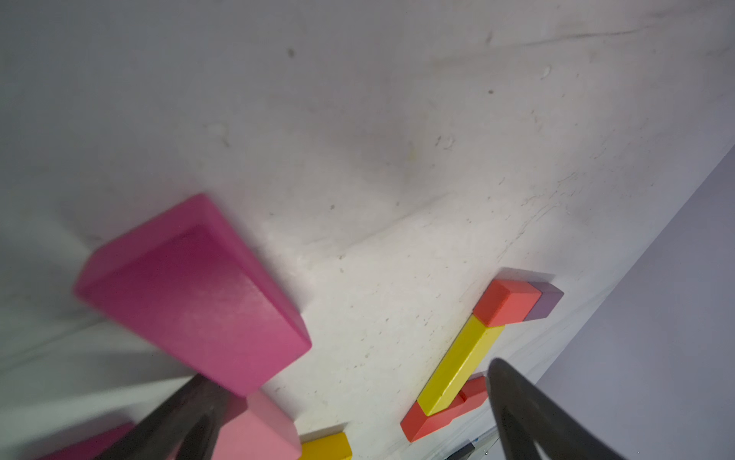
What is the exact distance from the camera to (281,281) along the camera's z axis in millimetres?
91

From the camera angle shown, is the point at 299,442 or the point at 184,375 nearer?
the point at 184,375

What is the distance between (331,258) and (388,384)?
0.12 meters

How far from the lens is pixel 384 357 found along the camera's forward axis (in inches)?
6.14

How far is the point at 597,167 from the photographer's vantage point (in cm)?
18.0

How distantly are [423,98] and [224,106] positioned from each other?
0.195ft

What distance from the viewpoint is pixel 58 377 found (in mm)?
70

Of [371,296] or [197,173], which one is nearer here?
[197,173]

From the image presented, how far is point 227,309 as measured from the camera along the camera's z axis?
68mm

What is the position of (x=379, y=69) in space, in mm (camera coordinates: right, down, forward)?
(5, -42, 73)

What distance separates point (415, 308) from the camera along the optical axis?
14.7 cm

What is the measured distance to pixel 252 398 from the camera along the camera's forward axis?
10.2 centimetres

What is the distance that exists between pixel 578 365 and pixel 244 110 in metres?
0.72

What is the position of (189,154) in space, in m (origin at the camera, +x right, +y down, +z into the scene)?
(-0.041, -0.016, 0.061)

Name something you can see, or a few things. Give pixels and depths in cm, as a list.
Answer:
- magenta block (190, 294): 6.2 cm

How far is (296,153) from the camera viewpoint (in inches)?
2.88

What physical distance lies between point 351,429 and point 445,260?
13.6 cm

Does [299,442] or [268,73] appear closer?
[268,73]
